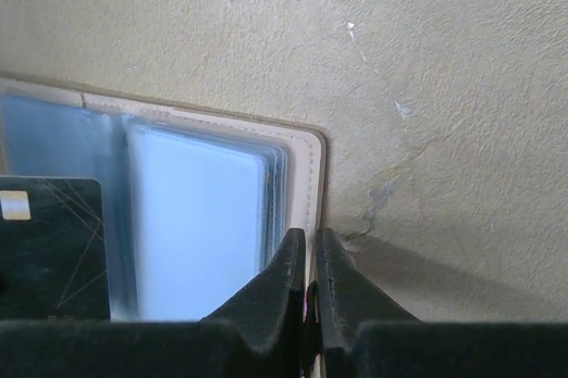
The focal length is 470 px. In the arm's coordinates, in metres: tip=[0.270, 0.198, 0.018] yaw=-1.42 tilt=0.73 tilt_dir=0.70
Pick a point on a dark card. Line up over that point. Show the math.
Dark card: pixel (20, 222)
Where the gripper would land: (323, 226)
Offset right in the image ≈ -0.100 m
Offset up in the image ≈ -0.001 m
Image right, in the arm's axes = (cos(yaw), sin(yaw)) = (cos(-1.42), sin(-1.42)) = (0.150, -0.989)
Image up, in the arm's axes = (-sin(yaw), cos(yaw)) = (0.989, 0.150)
Move = offset right × image right + offset up × image up = -0.100 × (0.150, -0.989) + (-0.001) × (0.989, 0.150) = (-0.016, 0.099) m
Target = tip + move = (0.270, 0.198) + (-0.016, 0.099) = (0.254, 0.297) m
Length of the move = √((-0.016)² + 0.099²) = 0.100 m
Lined up before the move (within 0.02 m)? 0.100 ≥ 0.02, so no
